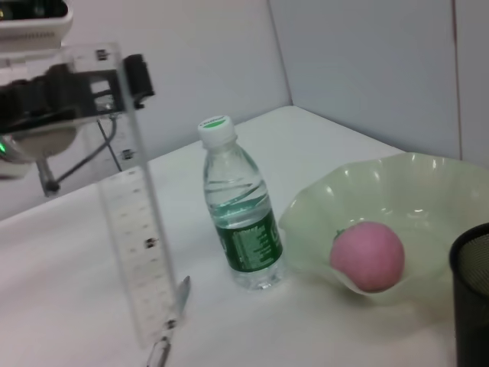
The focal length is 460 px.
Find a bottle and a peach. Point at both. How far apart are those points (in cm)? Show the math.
Bottle: pixel (241, 222), depth ≈ 42.7 cm
Peach: pixel (367, 256), depth ≈ 40.0 cm
Difference across the image ≈ 11.2 cm
Depth difference = 42.7 - 40.0 = 2.7 cm
Distance = sqrt(difference across the image^2 + depth difference^2) = sqrt(11.2^2 + 2.7^2) = 11.5 cm
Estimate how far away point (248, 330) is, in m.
0.427
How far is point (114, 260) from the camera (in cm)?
58.8
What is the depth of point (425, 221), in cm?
49.1
